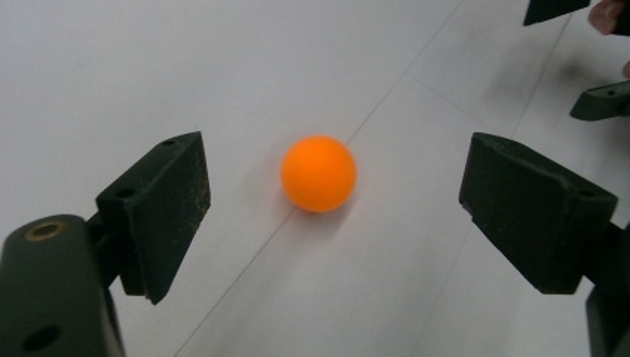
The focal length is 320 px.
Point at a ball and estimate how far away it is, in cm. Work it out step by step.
Position in the image: (318, 173)
Edges: (319, 136), (319, 213)
Span in pixels = 213 - 136 = 77 px
Actual span: about 3.9 cm
Distance from the camera = focal length * actual span / span in pixels = 320 * 3.9 / 77 = 16.2 cm
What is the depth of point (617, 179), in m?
0.237
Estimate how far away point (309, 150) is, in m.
0.158
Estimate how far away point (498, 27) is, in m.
0.298
